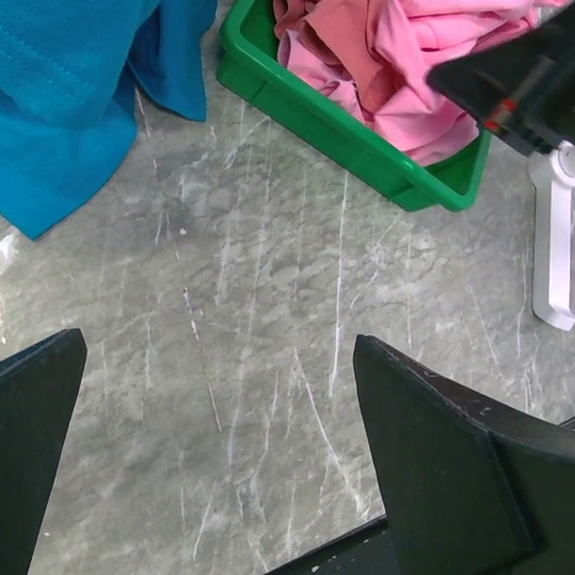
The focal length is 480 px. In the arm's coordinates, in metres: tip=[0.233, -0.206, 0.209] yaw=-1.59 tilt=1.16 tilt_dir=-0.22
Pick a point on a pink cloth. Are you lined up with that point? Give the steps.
Pink cloth: at (371, 42)
Going straight down, the gripper lands at: (109, 372)
Offset right in the picture ≈ 0.166 m
Offset up in the picture ≈ 0.254 m
Picture right, in the arm's axes = (cos(yaw), sin(yaw)) = (cos(-1.59), sin(-1.59)) = (-0.019, -1.000)
Picture up, in the arm's axes = (-sin(yaw), cos(yaw)) = (1.000, -0.019)
Move = offset right * picture right + offset up * picture up = 0.166 * (-0.019, -1.000) + 0.254 * (1.000, -0.019) = (0.251, -0.171) m
Target = tip + move = (0.233, -0.206) + (0.251, -0.171) = (0.484, -0.377) m
Length of the move = sqrt(0.251^2 + (-0.171)^2) = 0.304 m
Lined up (within 0.02 m)? 0.304 >= 0.02, so no
